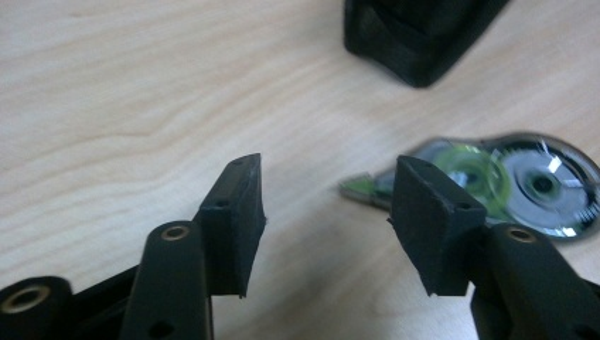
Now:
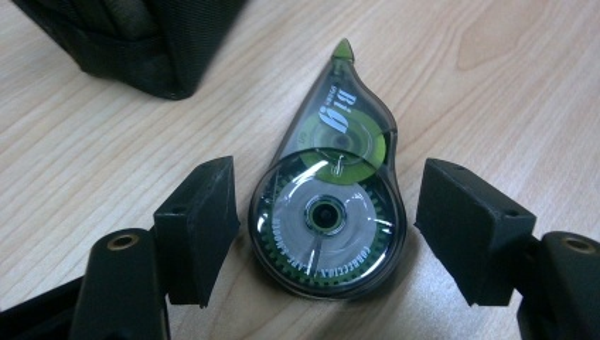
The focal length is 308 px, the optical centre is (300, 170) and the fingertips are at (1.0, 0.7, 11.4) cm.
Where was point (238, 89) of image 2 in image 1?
[467, 92]
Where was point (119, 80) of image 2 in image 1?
[376, 59]
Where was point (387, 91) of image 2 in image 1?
out of view
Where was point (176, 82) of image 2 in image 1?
[425, 72]
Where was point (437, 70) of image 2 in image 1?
out of view
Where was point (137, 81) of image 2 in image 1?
[396, 64]
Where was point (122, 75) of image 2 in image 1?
[384, 57]
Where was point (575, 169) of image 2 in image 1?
out of view
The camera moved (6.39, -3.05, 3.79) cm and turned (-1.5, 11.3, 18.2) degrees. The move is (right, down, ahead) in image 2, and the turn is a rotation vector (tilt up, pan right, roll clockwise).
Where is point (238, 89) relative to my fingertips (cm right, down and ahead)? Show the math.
Same point in image 1: (467, 92)
Lens distortion: small
Corrected for the turn = (467, 92) rotated by (1.5, -11.3, -18.2) degrees = (366, 53)
Parallax in x = 366 - 238 = 128 px
Pixels from centre = 366 - 300 = 66 px
Depth = (focal length · move right - pixels from centre · move ahead) / parallax = (308 · 6.39 - 66 · 3.79) / 128 = (1968.12 - 250.14) / 128 = 1717.98 / 128 = 13.4 cm
Right of the camera = (x - centre x) · depth / focal length = (238 - 300) · 13.4 / 308 = -2.7 cm
Down from the camera = (y - centre y) · depth / focal length = (89 - 170) · 13.4 / 308 = -3.5 cm
Offset = (right, down, depth) - fingertips = (-2.7, -3.5, 13.4) - (1.0, 0.7, 11.4) = (-3.7, -4.2, 2.0) cm
If I closed now, would that point be between the fingertips? no
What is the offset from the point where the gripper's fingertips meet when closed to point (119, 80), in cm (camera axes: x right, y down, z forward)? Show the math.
Same point in image 1: (376, 59)
Lens distortion: small
Corrected for the turn = (376, 59) rotated by (1.5, -11.3, -18.2) degrees = (276, 43)
Parallax in x = 276 - 119 = 157 px
Pixels from centre = 276 - 300 = -24 px
Depth = (focal length · move right - pixels from centre · move ahead) / parallax = (308 · 6.39 - (-24) · 3.79) / 157 = (1968.12 - (-90.96)) / 157 = 2059.08 / 157 = 13.1 cm
Right of the camera = (x - centre x) · depth / focal length = (119 - 300) · 13.1 / 308 = -7.7 cm
Down from the camera = (y - centre y) · depth / focal length = (80 - 170) · 13.1 / 308 = -3.8 cm
Offset = (right, down, depth) - fingertips = (-7.7, -3.8, 13.1) - (1.0, 0.7, 11.4) = (-8.7, -4.5, 1.7) cm
If I closed now, would that point be between the fingertips? no
